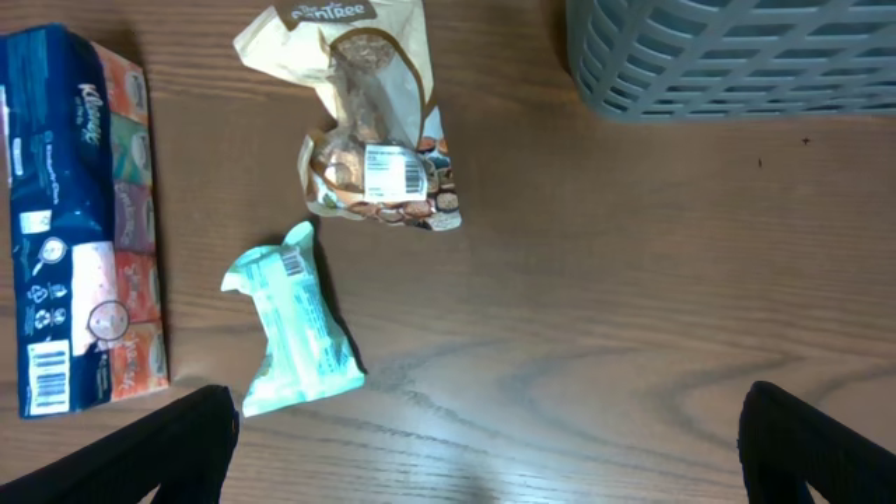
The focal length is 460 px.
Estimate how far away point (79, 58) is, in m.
0.319
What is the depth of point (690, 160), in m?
0.348
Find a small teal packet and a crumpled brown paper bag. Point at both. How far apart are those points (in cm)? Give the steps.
Small teal packet: at (297, 325), depth ≈ 31.7 cm
Crumpled brown paper bag: at (371, 133), depth ≈ 32.5 cm
Difference across the image ≈ 14.5 cm
Depth difference = 32.5 − 31.7 = 0.8 cm
Distance = √(difference across the image² + depth difference²) = √(14.5² + 0.8²) = 14.5 cm
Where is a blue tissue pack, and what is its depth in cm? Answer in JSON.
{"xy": [77, 226], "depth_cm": 30.3}
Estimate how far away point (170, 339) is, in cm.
36.3
